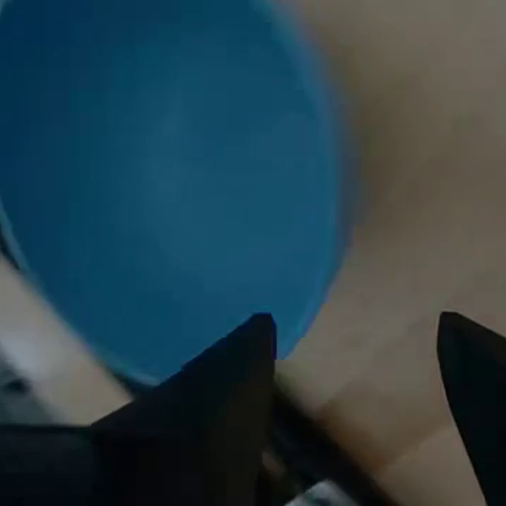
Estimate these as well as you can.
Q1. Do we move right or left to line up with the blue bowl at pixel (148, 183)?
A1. left

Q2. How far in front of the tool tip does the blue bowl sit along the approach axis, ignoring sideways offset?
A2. approximately 11.9cm

